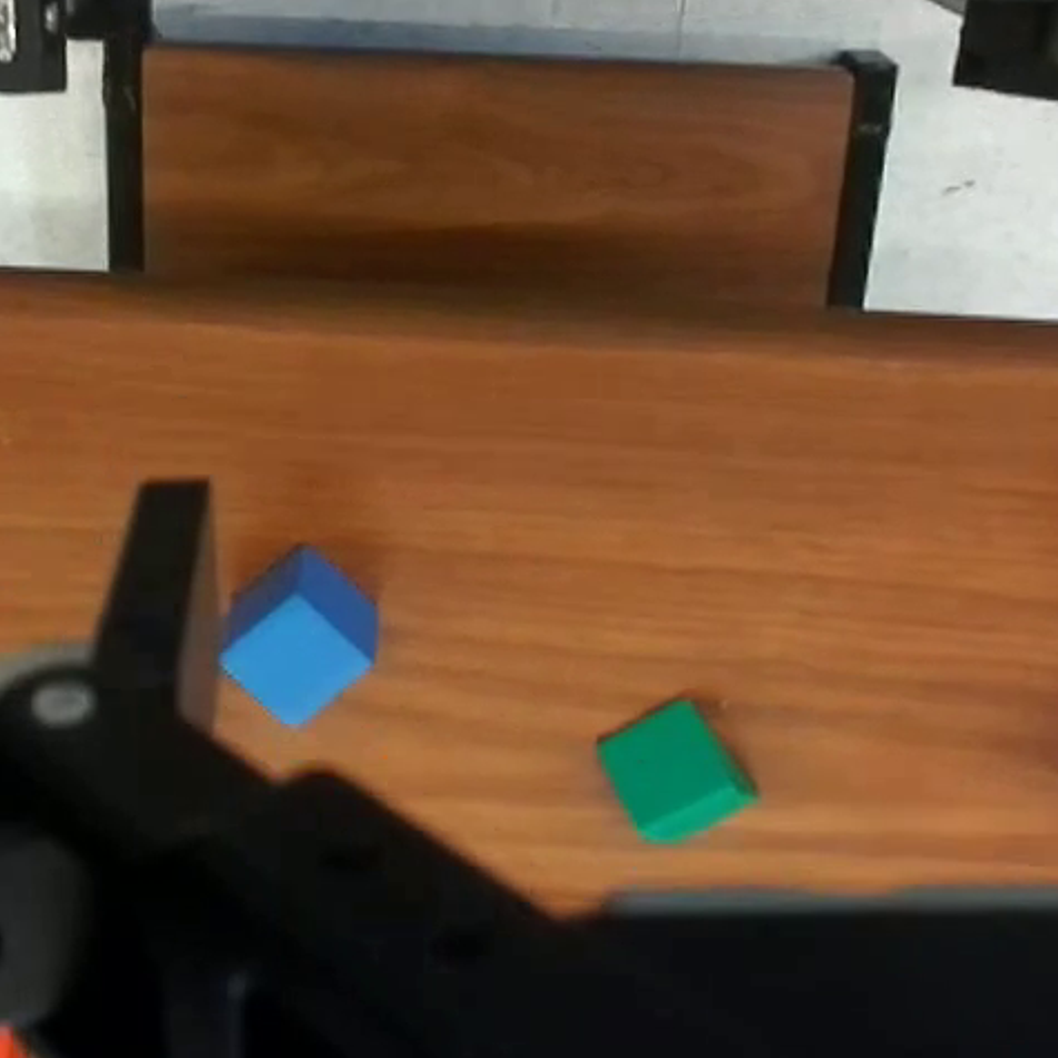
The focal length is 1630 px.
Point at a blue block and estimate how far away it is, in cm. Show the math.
Pixel: (304, 613)
Opposite edges: (246, 688), (350, 584)
Apparent size = sqrt((350 - 246)^2 + (688 - 584)^2) = 147 px
Actual size ≈ 3.8 cm
Depth = focal length * actual size / apparent size = 1630 * 3.8 / 147 = 42.1 cm
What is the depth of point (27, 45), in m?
0.39
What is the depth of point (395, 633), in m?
0.45
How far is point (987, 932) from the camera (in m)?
0.10
